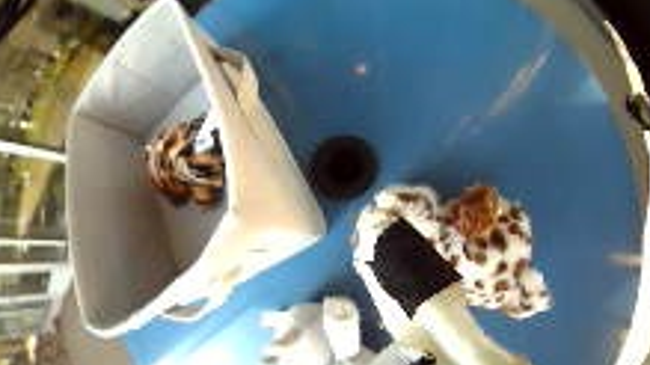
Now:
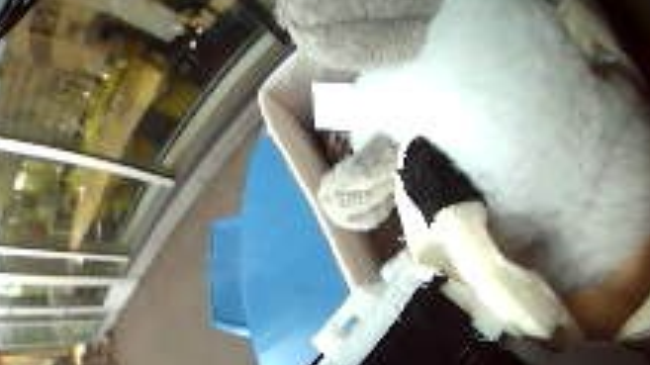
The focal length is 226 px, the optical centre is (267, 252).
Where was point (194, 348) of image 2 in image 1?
hidden
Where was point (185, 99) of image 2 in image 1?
hidden
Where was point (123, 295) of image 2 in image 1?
[64, 280]
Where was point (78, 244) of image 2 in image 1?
[24, 231]
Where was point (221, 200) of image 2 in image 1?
hidden
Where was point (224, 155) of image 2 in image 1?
hidden
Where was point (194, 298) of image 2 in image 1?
hidden
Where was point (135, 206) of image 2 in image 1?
hidden
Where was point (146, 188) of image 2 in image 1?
hidden
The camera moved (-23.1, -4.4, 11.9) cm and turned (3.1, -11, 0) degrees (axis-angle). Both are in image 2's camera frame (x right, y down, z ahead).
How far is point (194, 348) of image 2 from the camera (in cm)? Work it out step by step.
Same point in image 1: hidden, so can't triangulate
Depth by eye ~ 174.0 cm
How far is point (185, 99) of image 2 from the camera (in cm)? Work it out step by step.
Same point in image 1: hidden, so can't triangulate
Depth by eye ~ 134.1 cm
